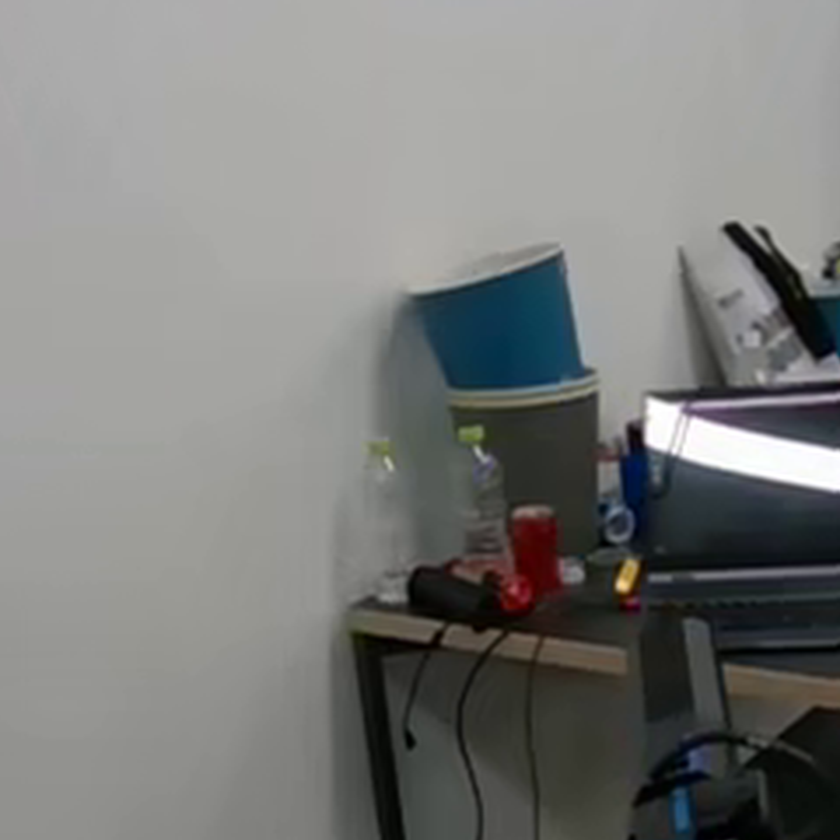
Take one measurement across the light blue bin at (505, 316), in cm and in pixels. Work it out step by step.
Actual size ≈ 18.6 cm
Edges: (428, 336), (573, 311)
Size in the image = √((573 − 428)² + (336 − 311)²) = 147 px
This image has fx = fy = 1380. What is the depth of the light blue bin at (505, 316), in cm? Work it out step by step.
Depth = focal length × actual size / size in the image = 1380 × 18.6 / 147 = 174.6 cm
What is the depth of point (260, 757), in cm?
163.7
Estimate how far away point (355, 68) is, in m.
1.631
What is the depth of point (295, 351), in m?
1.605
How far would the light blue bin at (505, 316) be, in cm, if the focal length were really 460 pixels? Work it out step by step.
Depth = focal length × actual size / size in the image = 460 × 18.6 / 147 = 58.2 cm
